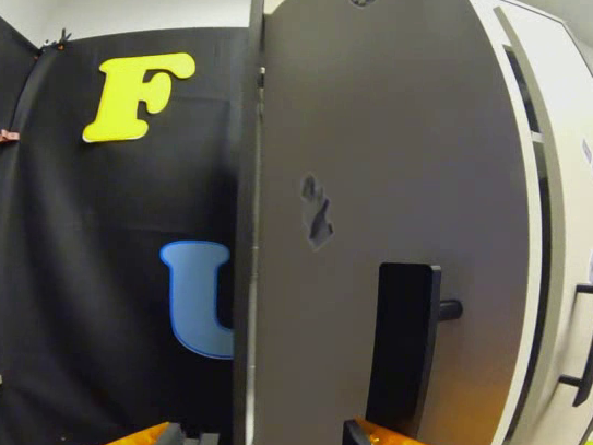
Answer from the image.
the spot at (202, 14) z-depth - 38.2 inches.
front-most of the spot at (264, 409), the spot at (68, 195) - The spot at (264, 409).
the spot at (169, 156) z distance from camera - 34.3 inches.
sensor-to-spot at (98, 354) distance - 29.8 inches.
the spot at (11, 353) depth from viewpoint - 24.7 inches.
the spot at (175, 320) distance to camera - 32.6 inches.
